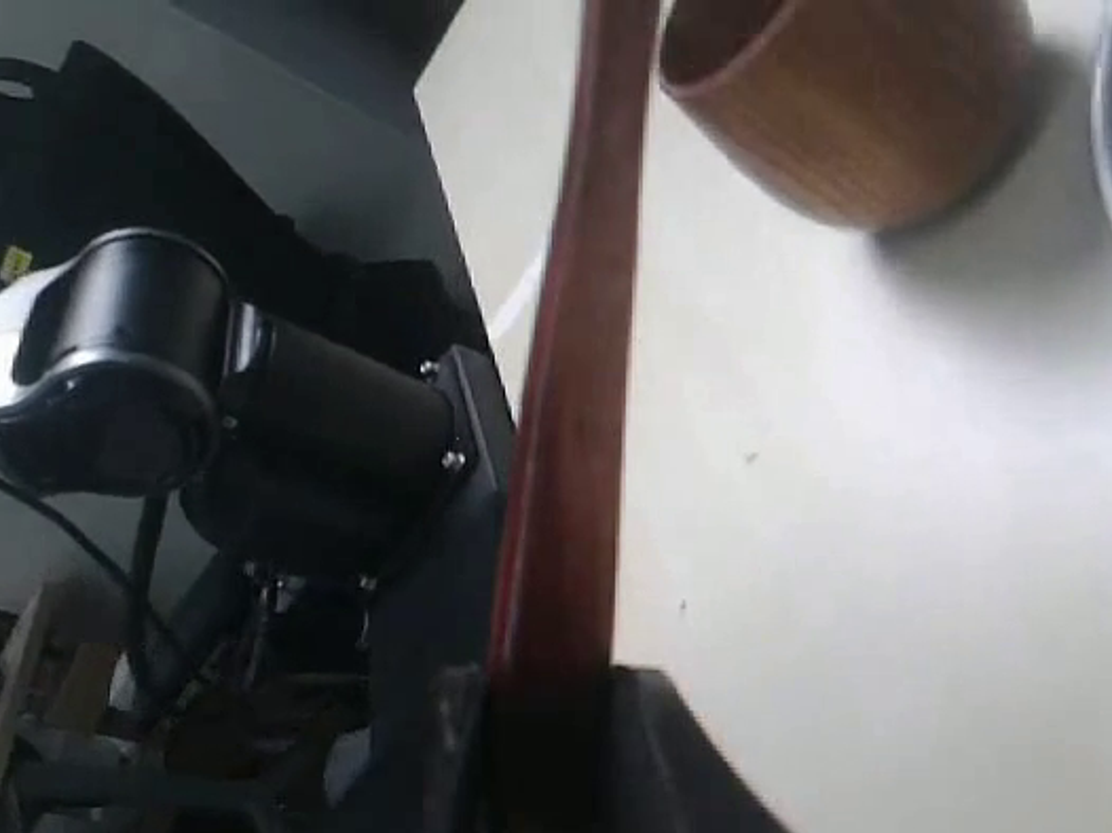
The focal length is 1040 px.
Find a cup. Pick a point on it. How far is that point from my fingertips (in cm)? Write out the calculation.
Where the fingertips would meet: pixel (549, 739), depth ≈ 12.0 cm
Cup: pixel (865, 110), depth ≈ 24.0 cm
Forward = object depth − fingertip depth = 24.0 − 12.0 = 12.0 cm
Right of the fingertips ≈ 7.2 cm
Down from the fingertips ≈ -11.2 cm
Distance = √(forward² + right² + down²) = √(12.0² + 7.2² + (-11.2)²) = 17.9 cm
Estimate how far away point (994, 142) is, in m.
0.253
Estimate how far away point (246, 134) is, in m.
1.617
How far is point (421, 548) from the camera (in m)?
0.430
